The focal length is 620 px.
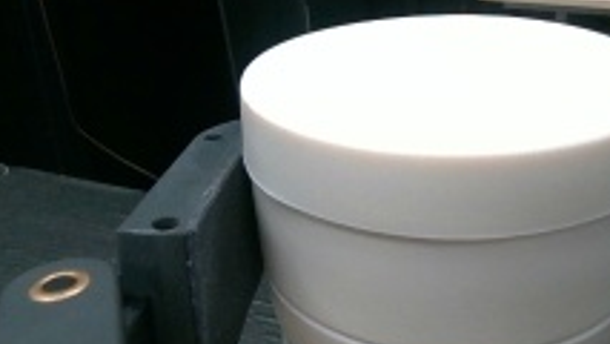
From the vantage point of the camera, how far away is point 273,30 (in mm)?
1733

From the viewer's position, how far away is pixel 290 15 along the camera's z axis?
1738 mm

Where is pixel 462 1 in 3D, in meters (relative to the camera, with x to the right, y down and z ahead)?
(0.556, -0.601, 2.110)

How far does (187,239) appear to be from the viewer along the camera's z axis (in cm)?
7.0

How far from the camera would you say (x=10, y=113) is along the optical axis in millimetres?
1441

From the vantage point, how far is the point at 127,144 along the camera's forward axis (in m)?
1.474

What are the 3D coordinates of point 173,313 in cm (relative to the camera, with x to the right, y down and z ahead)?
(-1.4, 1.6, 7.3)

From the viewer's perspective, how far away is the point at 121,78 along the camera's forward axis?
140.4 cm

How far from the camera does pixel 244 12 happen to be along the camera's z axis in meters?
1.742

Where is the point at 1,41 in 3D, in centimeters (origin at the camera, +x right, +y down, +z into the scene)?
(-63.5, -27.9, 139.1)

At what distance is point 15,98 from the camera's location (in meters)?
1.447

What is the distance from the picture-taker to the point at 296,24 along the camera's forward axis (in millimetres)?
1760
